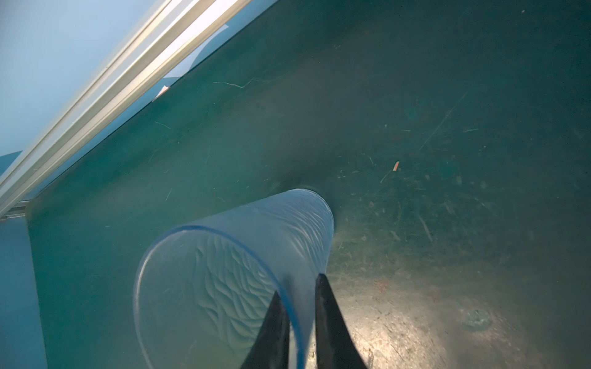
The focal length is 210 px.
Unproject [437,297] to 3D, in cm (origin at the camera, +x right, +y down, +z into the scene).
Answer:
(11.5, 10.0, 17.2)

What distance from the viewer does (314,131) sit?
0.700ft

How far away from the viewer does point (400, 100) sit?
181 mm

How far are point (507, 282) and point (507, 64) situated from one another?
0.150 m

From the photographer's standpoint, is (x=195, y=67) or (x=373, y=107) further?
(x=195, y=67)

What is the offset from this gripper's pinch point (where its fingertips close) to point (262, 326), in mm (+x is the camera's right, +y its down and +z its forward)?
(-10, -3, -27)

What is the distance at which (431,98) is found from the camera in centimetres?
17.1

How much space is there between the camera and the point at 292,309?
0.076 metres

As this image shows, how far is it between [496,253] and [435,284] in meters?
0.049

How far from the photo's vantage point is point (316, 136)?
8.38 inches

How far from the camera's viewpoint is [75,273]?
437mm

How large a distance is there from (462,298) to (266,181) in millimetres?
200

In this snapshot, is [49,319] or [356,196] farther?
[49,319]

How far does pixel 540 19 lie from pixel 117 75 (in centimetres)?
35.7

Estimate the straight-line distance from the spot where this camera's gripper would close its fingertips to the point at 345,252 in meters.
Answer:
0.121

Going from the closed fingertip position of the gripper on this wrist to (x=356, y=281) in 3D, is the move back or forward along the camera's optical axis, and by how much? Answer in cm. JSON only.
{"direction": "forward", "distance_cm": 10.4}

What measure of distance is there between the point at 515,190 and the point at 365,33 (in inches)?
6.58

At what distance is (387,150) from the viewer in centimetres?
18.5

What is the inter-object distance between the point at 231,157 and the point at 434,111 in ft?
0.710

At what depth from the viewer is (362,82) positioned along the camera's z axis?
19.3cm

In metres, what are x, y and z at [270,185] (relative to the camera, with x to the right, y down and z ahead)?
(-0.030, 0.017, 0.237)

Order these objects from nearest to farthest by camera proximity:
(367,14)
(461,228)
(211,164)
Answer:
(461,228)
(367,14)
(211,164)

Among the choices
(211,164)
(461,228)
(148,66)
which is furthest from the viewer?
(211,164)

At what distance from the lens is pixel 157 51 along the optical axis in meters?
0.199

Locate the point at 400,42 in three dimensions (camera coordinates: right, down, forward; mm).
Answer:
(89, -102, 180)

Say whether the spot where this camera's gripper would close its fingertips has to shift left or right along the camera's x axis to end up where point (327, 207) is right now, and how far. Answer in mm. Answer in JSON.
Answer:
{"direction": "right", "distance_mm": 32}

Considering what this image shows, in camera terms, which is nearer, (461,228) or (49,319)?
(461,228)
